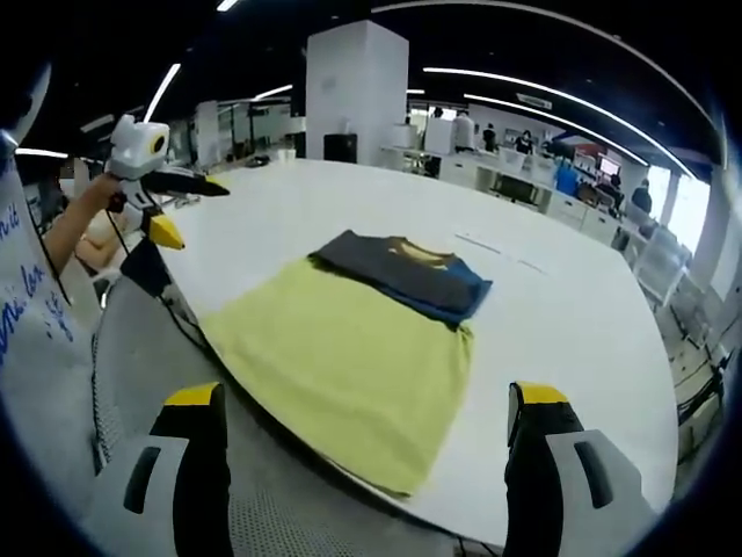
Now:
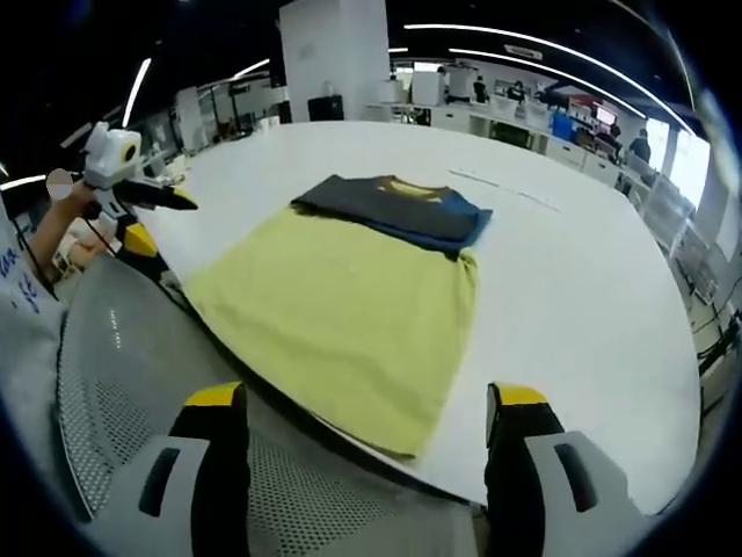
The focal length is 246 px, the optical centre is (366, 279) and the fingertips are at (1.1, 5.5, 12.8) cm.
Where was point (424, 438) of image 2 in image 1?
[418, 481]
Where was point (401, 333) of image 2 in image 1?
[404, 395]
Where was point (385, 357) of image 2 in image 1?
[389, 414]
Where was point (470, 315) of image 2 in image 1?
[464, 382]
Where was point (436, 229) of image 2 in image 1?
[440, 298]
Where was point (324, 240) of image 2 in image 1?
[337, 299]
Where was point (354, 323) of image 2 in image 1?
[363, 382]
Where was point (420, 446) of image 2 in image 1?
[414, 486]
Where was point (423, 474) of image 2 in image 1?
[415, 509]
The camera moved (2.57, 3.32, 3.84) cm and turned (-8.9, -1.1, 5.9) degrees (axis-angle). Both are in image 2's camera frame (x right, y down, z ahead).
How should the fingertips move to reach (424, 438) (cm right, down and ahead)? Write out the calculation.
Match in image 1: (418, 481)
Lens distortion: too large to triangulate
Depth ≈ 15.7 cm
Right of the camera ≈ 4.5 cm
Down from the camera ≈ 12.3 cm
From the fingertips = (right, down, depth) − fingertips = (4.5, 12.3, 15.7) − (1.1, 5.5, 12.8) = (3.4, 6.8, 2.9) cm
Between the fingers? no
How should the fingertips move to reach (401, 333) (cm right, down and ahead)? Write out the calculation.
Match in image 1: (404, 395)
Lens distortion: too large to triangulate
Depth ≈ 23.3 cm
Right of the camera ≈ 3.4 cm
Down from the camera ≈ 5.3 cm
From the fingertips = (right, down, depth) − fingertips = (3.4, 5.3, 23.3) − (1.1, 5.5, 12.8) = (2.3, -0.2, 10.5) cm
Between the fingers? no
